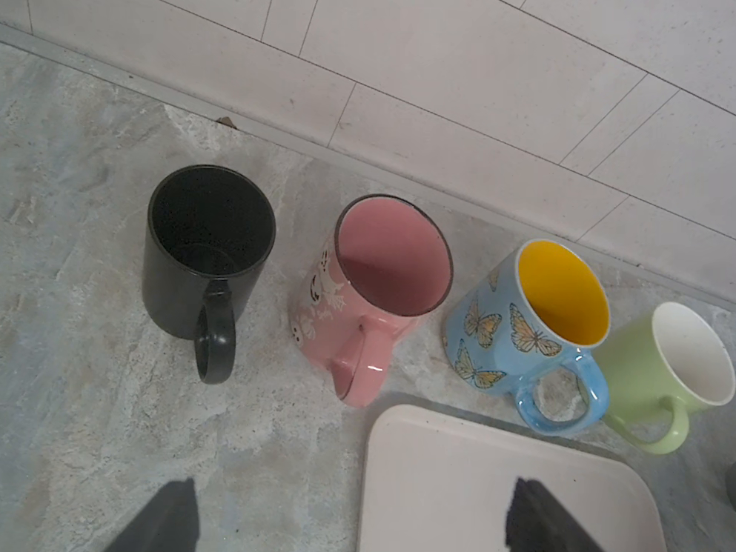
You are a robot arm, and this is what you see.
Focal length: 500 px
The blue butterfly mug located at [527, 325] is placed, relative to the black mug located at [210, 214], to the right in this shot.
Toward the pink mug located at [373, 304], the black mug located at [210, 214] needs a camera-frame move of 11.7 centimetres to the right, 5.2 centimetres down and 6.1 centimetres back.
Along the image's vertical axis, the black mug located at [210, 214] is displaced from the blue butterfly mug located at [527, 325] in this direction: up.
